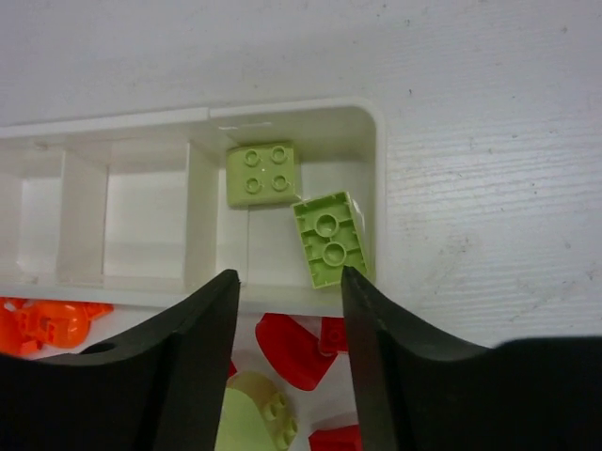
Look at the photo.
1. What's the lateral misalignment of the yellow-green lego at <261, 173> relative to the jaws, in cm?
1.8 cm to the left
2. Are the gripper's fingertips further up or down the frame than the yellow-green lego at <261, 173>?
down
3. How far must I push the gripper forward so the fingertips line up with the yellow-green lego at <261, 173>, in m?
0.082 m
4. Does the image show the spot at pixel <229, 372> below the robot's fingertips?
yes
